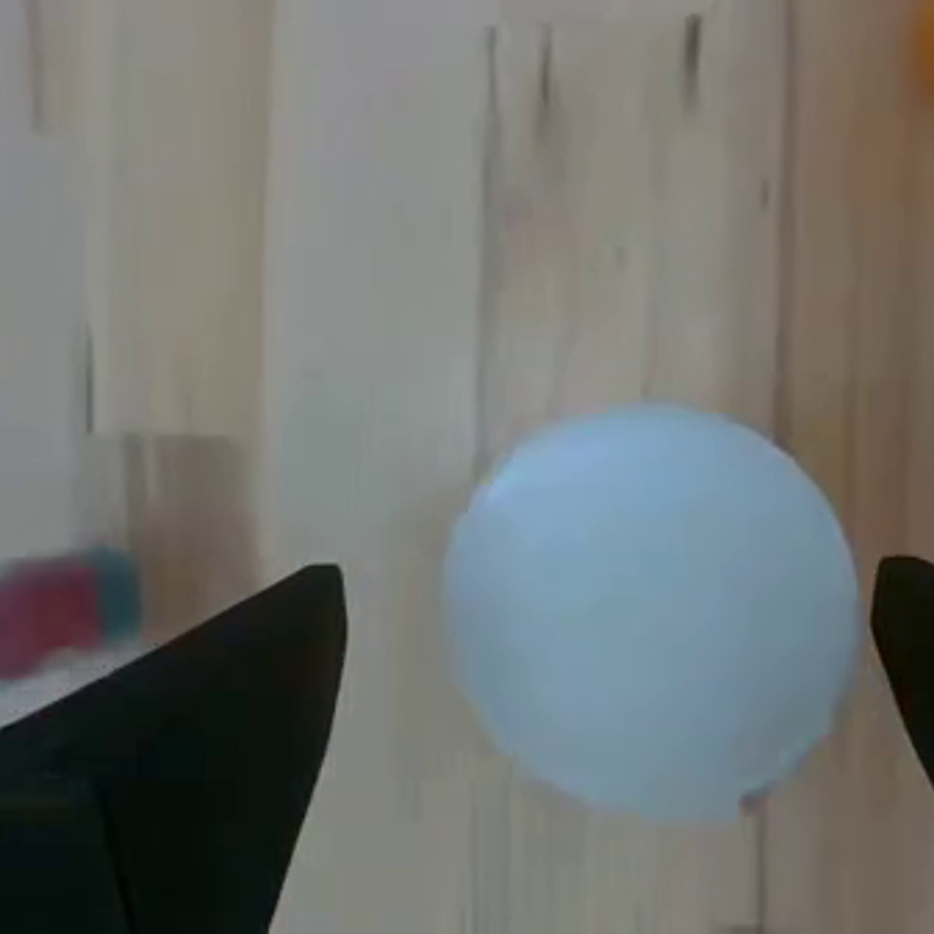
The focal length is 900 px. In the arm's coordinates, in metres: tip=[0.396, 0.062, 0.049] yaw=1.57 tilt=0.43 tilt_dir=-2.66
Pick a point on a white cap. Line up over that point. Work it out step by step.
White cap: at (652, 611)
Going straight down, the gripper lands at: (603, 601)
Gap right in the image ≈ 0.008 m
Gap up in the image ≈ 0.002 m
Image right, in the arm's axes = (cos(yaw), sin(yaw)) = (cos(1.57), sin(1.57)) = (0.001, 1.000)
Image up, in the arm's axes = (-sin(yaw), cos(yaw)) = (-1.000, 0.001)
Move = gap right × image right + gap up × image up = 0.008 × (0.001, 1.000) + 0.002 × (-1.000, 0.001) = (-0.002, 0.008) m
New position = tip + move = (0.396, 0.062) + (-0.002, 0.008) = (0.394, 0.070) m
Length of the move = √((-0.002)² + 0.008²) = 0.008 m
Lined up before the move (within 0.02 m)? 0.008 < 0.02, so yes
